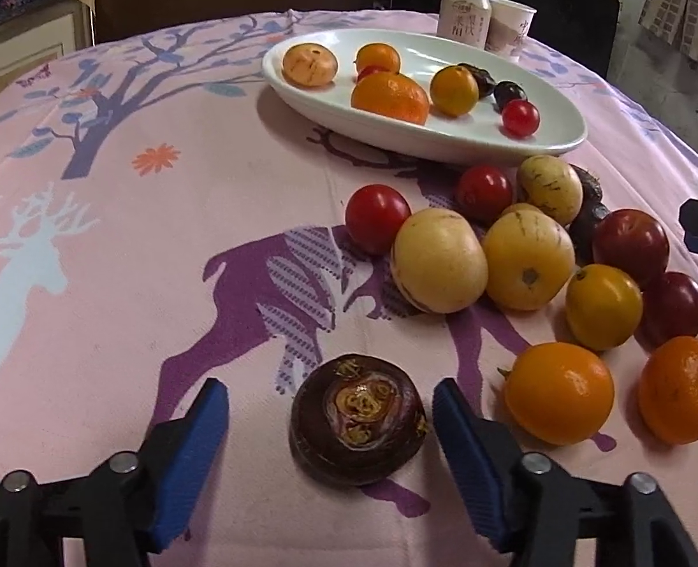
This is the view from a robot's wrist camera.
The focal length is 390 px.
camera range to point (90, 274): 0.157 meters
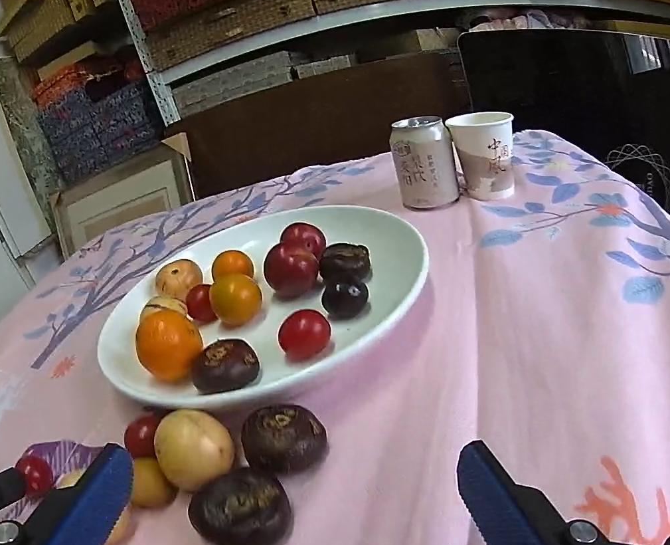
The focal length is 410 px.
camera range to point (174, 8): 0.951 meters
